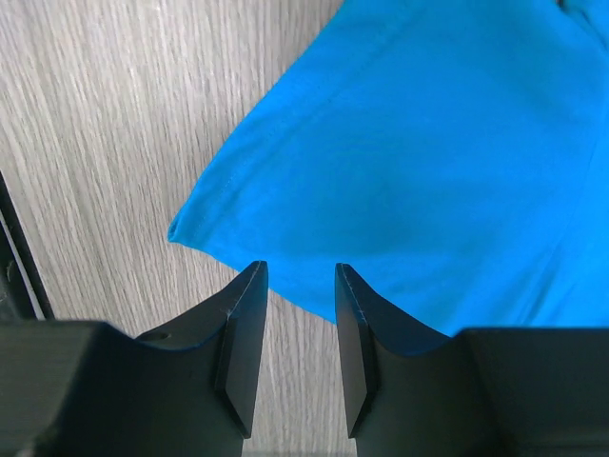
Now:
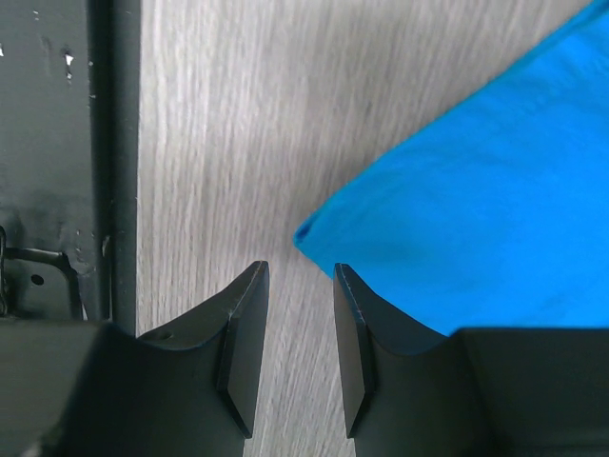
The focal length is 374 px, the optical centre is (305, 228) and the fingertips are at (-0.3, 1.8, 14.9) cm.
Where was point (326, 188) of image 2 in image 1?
[194, 175]
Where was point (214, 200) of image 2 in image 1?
[91, 209]
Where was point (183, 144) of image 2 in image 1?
[41, 159]
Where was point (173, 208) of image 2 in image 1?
[56, 223]
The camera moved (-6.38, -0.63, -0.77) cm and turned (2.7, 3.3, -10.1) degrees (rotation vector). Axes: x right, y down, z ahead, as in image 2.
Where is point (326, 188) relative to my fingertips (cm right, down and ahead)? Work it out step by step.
Match in image 1: (194, 175)
Lens distortion: small
Without the rotation = (194, 175) rotated by (-2.7, -3.3, 10.1) degrees = (181, 171)
Shift in x = 181 - 326 = -145 px
Pixels from centre = 181 - 305 = -124 px
Depth = (focal length * move right - pixels from centre * move ahead) / shift = (374 * (-6.38) - (-124) * (-0.77)) / (-145) = (-2386.12 - 95.48) / (-145) = -2481.6 / (-145) = 17.1 cm
Right of the camera = (x - centre x) * depth / focal length = (326 - 305) * 17.1 / 374 = 1.0 cm
Down from the camera = (y - centre y) * depth / focal length = (188 - 228) * 17.1 / 374 = -1.8 cm
From the fingertips = (right, down, depth) - fingertips = (1.0, -1.8, 17.1) - (-0.3, 1.8, 14.9) = (1.3, -3.6, 2.2) cm
Between the fingers? no
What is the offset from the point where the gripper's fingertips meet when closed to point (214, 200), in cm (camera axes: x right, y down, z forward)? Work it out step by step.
Match in image 1: (91, 209)
Lens distortion: small
Without the rotation = (91, 209) rotated by (-2.7, -3.3, 10.1) degrees = (68, 186)
Shift in x = 68 - 214 = -146 px
Pixels from centre = 68 - 305 = -237 px
Depth = (focal length * move right - pixels from centre * move ahead) / shift = (374 * (-6.38) - (-237) * (-0.77)) / (-146) = (-2386.12 - 182.49) / (-146) = -2568.61 / (-146) = 17.6 cm
Right of the camera = (x - centre x) * depth / focal length = (214 - 305) * 17.6 / 374 = -4.3 cm
Down from the camera = (y - centre y) * depth / focal length = (200 - 228) * 17.6 / 374 = -1.3 cm
From the fingertips = (right, down, depth) - fingertips = (-4.3, -1.3, 17.6) - (-0.3, 1.8, 14.9) = (-4.0, -3.1, 2.7) cm
Between the fingers? no
